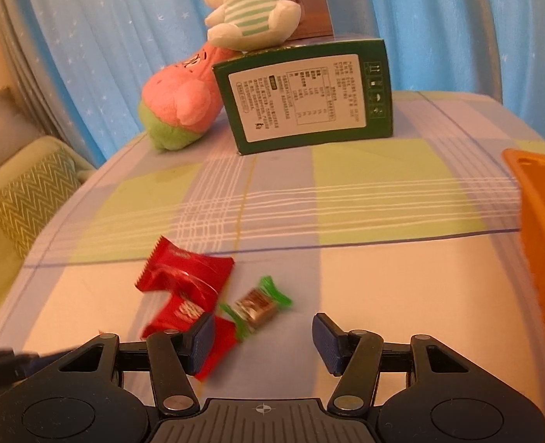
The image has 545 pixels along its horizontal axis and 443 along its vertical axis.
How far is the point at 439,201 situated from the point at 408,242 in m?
0.06

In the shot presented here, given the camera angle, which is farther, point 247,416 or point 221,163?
point 221,163

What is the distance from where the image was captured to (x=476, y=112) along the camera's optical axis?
374 mm

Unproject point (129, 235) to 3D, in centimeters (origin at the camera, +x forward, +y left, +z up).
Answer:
(29.7, 15.8, -1.3)

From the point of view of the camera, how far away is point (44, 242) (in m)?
0.34

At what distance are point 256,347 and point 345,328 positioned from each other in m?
0.06

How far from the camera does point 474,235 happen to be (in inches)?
7.74

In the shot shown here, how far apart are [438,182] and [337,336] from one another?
0.747 feet

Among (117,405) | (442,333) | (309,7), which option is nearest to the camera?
(117,405)

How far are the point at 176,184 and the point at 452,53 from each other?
621mm

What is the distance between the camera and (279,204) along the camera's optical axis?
0.28 m

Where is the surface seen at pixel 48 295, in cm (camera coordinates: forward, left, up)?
(25.3, 25.7, -7.8)

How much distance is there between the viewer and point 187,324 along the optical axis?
0.551 feet

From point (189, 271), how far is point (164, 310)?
0.03m

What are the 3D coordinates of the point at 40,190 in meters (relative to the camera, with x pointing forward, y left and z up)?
(0.843, 0.874, 0.143)

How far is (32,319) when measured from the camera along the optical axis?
9.01 inches

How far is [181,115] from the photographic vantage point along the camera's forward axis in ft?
1.21

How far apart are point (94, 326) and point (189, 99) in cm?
30.8

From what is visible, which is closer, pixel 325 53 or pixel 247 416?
pixel 247 416

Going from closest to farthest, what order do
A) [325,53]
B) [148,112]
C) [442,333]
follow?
[442,333]
[325,53]
[148,112]

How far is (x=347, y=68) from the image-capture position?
0.954 ft

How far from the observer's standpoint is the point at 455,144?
11.88 inches

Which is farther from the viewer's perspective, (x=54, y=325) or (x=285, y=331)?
(x=54, y=325)
